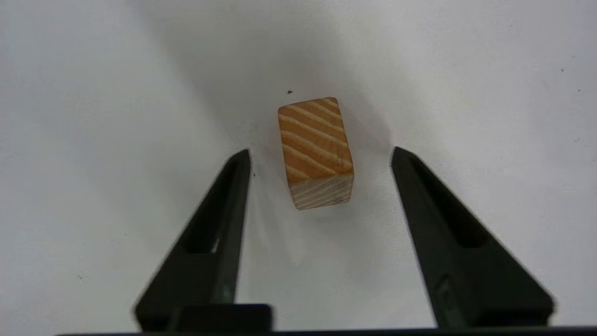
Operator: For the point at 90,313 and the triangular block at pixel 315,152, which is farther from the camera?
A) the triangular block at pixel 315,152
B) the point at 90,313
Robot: B
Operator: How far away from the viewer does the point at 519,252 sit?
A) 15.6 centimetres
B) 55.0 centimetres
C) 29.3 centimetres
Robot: A
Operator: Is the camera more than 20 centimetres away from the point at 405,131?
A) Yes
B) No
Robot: B
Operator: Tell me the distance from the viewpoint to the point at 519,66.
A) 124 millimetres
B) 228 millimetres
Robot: A
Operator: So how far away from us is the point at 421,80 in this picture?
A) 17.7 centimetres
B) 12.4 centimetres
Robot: B
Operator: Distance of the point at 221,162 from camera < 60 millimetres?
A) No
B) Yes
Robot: A
